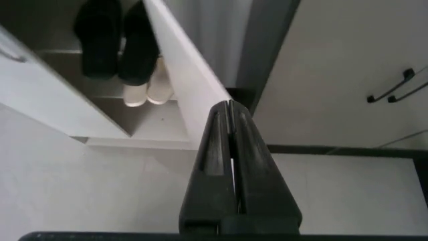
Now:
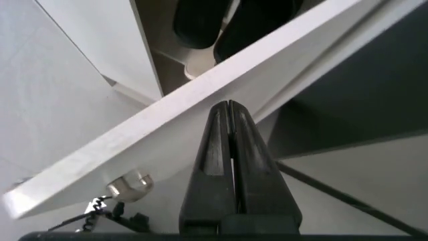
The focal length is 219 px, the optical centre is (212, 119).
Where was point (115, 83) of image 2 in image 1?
[87, 139]
